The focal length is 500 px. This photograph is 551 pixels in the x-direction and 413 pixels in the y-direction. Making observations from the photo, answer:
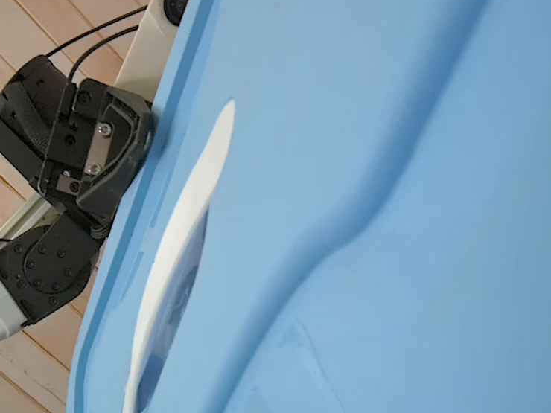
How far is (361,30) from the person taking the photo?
0.077 meters

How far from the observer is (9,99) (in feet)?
1.110

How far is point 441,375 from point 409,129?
2.7 centimetres

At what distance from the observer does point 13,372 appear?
70.1 centimetres

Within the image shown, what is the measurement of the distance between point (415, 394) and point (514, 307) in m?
0.015

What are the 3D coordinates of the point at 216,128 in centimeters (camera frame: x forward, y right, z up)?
(17.7, -2.2, 2.5)

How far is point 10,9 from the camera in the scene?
2.306 ft

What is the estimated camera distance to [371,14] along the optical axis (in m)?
0.077

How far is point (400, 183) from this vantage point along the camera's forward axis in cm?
6.3

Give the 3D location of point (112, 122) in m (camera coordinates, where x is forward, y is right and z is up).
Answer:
(0.262, -0.088, 0.041)

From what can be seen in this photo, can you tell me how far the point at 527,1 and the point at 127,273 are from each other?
21.6 cm

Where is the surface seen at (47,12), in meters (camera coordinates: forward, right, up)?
(0.719, -0.333, 0.259)

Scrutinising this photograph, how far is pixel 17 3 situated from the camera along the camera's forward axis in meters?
0.706

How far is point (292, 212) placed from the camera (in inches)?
3.09

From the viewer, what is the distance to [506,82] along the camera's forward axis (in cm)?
5.3
